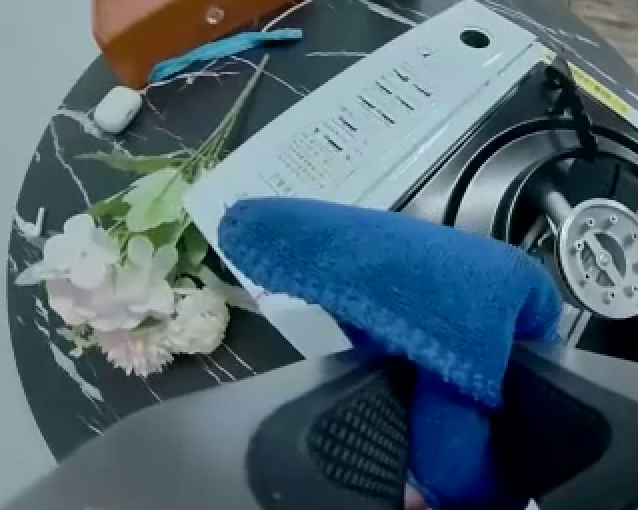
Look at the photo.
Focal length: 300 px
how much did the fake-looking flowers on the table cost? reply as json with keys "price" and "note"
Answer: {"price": null, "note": "can't tell the price from a photo"}
Depth reading at the blue cloth at pixel (381, 279) (cm)? Round it. Return JSON.
Answer: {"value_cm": 8}
depth of the spot at pixel (297, 37) relative to the spot at pixel (627, 311), how much more
[cm] Round it. Return JSON.
Answer: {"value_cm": 19}
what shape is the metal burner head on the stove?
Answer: the burner head is round.
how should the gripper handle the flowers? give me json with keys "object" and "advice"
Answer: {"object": "flowers", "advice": "grip them gently by the stems and avoid squashing the petals"}
Compared with the spot at pixel (531, 371), is the spot at pixel (583, 179) closer to the camera? Return JSON.
Answer: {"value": false}
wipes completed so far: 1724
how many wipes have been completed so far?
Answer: 1724 wipes have been completed so far.
